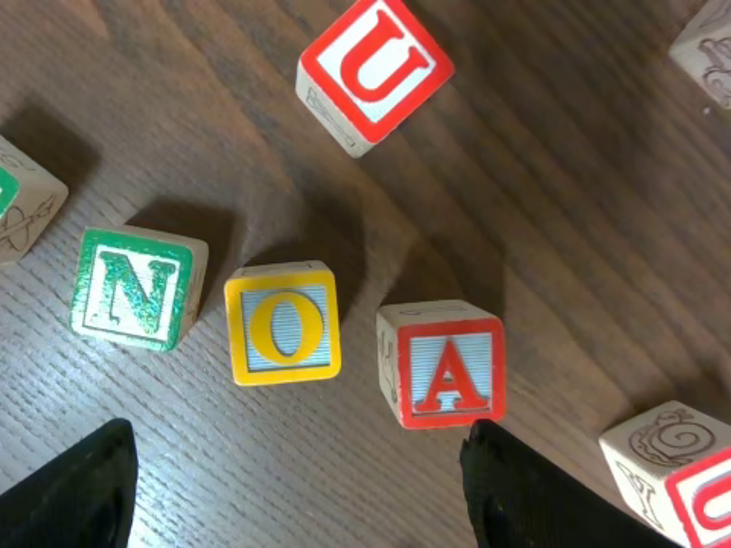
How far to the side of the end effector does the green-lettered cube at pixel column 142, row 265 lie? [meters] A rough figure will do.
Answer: Left by 0.04 m
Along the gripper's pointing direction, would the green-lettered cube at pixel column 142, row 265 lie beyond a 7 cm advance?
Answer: No
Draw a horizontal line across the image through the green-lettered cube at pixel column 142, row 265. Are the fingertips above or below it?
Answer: Below
